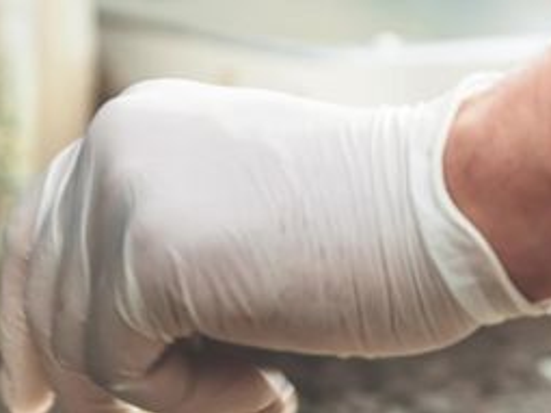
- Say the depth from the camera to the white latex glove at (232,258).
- 0.812 m
